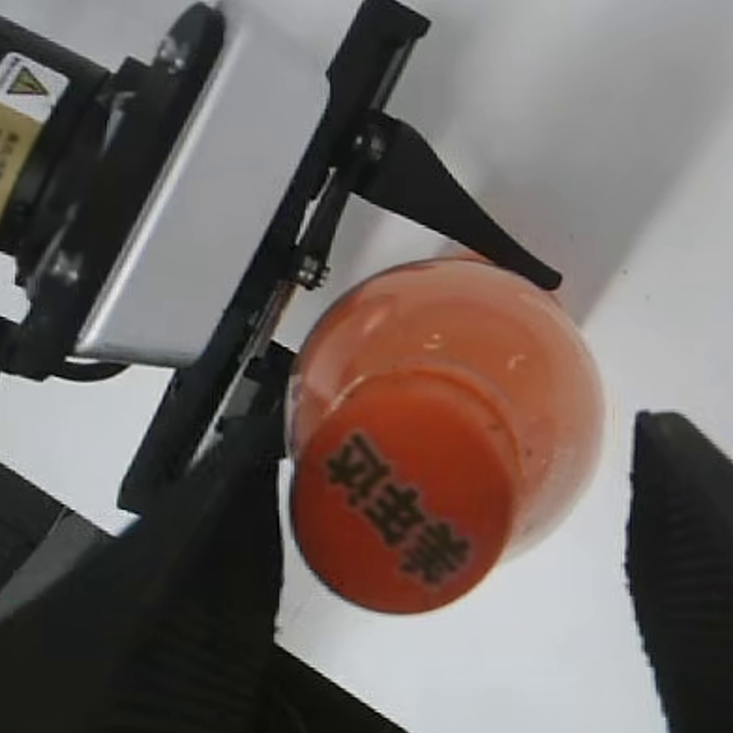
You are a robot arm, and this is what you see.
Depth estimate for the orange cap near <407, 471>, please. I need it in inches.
About 4.4 inches from the camera.
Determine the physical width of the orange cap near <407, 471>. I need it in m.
I'd put it at 0.028 metres.
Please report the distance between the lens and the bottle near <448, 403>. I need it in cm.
11.6 centimetres, roughly.
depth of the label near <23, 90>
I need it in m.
The camera is 0.224 metres from the label near <23, 90>.
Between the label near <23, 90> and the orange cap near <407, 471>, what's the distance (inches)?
roughly 6.5 inches
